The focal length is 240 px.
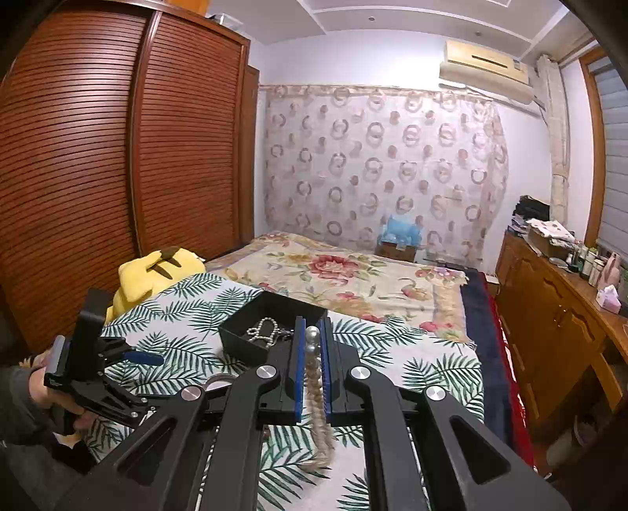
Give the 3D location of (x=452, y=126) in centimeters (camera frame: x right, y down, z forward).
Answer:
(117.3, -116.9, 153.6)

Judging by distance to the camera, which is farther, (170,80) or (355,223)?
(355,223)

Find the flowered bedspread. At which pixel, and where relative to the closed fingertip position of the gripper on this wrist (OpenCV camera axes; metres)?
[345, 275], offset (0.173, 0.015, 1.135)

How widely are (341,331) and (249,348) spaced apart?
6.99 inches

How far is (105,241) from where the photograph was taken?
2.339 ft

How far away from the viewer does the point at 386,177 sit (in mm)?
1948

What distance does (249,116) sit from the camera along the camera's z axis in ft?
6.516

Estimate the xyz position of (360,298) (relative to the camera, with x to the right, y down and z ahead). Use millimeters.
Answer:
(209, 145, 1051)

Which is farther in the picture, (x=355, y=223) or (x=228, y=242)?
(x=355, y=223)

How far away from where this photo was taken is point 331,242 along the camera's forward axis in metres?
2.350

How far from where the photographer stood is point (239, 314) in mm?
381

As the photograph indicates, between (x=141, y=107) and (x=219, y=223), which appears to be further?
(x=219, y=223)

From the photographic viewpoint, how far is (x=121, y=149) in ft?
2.197

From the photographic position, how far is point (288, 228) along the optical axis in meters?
2.482

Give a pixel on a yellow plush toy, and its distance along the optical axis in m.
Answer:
(156, 271), 0.739 m

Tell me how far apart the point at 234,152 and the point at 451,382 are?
1492mm

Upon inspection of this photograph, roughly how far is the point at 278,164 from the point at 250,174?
30.4cm

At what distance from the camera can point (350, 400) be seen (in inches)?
2.68

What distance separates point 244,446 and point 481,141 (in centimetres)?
229.4
